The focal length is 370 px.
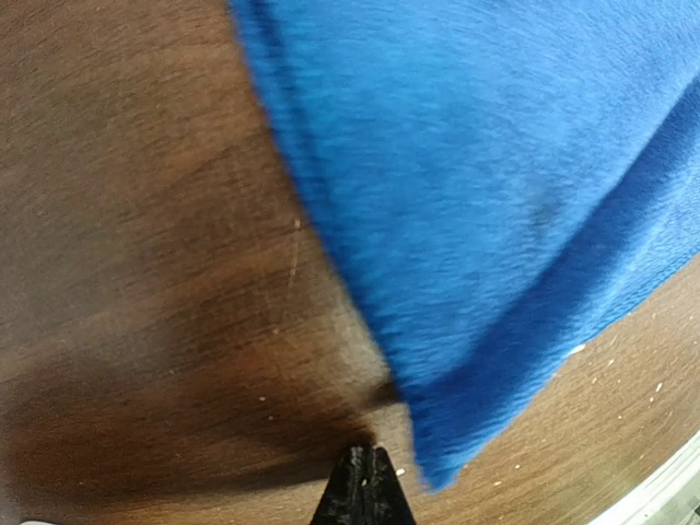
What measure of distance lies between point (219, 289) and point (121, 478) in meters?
0.069

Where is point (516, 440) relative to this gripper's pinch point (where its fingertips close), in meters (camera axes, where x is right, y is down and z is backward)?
(0.054, 0.005, -0.019)

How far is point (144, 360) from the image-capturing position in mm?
71

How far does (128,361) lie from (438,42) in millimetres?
95

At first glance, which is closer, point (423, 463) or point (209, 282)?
point (209, 282)

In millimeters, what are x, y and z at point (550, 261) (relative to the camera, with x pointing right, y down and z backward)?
(49, -3, -86)

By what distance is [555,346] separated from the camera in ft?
0.294

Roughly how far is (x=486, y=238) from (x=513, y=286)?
0.016 meters

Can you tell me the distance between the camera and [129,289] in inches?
2.57

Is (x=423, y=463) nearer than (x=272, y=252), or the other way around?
(x=272, y=252)

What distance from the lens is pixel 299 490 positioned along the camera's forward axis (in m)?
0.095

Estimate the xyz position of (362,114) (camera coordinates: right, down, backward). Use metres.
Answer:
(0.001, -0.030, -0.065)

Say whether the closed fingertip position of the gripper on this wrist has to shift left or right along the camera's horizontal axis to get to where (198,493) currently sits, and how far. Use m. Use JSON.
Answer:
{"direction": "left", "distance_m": 0.048}

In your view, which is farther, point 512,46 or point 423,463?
point 423,463

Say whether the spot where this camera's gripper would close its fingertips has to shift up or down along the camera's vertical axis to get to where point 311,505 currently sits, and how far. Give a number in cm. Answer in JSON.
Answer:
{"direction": "down", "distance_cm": 1.9}

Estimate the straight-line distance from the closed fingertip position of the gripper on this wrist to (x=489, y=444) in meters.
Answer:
0.045

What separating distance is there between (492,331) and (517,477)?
0.266 feet

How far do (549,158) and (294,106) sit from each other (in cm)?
5.9

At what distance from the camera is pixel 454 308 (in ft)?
0.270

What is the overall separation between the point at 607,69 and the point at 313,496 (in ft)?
0.490

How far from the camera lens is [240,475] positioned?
0.088 metres

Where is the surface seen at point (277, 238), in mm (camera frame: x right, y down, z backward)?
(-16, -7, -70)

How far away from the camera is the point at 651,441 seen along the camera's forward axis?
0.161 meters

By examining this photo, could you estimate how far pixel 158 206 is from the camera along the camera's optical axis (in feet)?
0.203

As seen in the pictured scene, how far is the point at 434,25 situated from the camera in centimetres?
6.2
